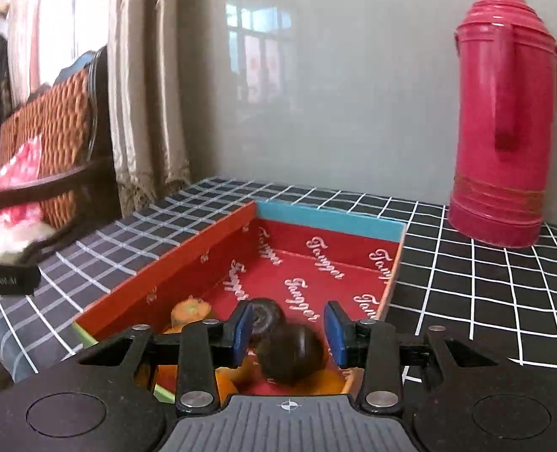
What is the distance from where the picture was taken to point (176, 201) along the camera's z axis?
544 millimetres

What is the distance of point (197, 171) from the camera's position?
0.739 metres

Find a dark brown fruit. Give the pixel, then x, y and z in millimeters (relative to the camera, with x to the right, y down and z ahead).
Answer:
[290,354], at (6, 70, 162)

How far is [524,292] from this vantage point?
24.2 centimetres

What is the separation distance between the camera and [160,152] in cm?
65.7

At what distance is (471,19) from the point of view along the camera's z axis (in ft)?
0.888

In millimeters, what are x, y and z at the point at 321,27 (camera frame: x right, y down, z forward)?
(74, -357, 483)

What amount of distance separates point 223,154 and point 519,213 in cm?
58.3

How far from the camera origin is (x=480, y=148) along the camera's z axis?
318 mm

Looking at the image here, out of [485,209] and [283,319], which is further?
[485,209]

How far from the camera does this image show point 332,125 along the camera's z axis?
1.776 ft

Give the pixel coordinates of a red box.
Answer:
[188,274]

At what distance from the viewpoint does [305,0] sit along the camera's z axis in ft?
1.560

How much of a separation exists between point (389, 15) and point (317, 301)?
468mm

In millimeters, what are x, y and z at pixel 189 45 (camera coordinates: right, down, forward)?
(-210, -423, 634)

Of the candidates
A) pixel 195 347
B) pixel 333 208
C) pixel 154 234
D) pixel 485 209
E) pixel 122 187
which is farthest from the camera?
pixel 122 187

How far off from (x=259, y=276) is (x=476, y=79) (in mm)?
338

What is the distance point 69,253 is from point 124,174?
0.321 metres

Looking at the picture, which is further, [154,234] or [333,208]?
[333,208]

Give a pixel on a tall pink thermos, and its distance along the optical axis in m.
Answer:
[505,126], 0.264 m
